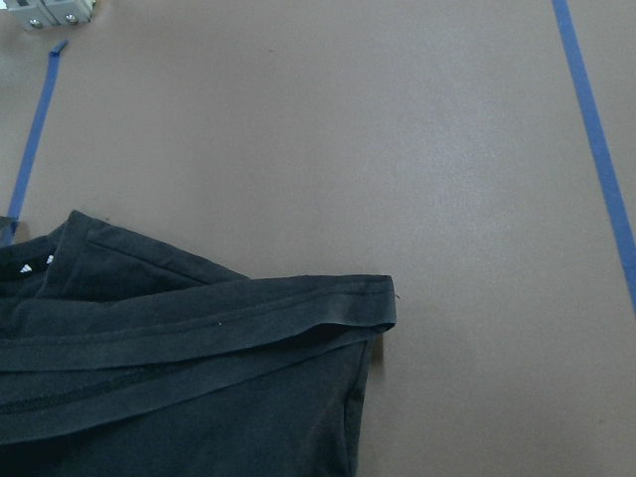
Measured from the camera, the hem at pixel (297, 313) is 0.256 meters away.
The straight-line distance between the surface at (608, 78) and the hem at pixel (297, 313) is 0.260 meters.
Seen from the camera, the surface at (316, 120) lies further off than the surface at (443, 247) by about 0.048 meters.
Measured from the camera, the surface at (445, 118) is 0.312 meters away.
Relative to the camera, the surface at (446, 124) sits at a depth of 0.310 meters.
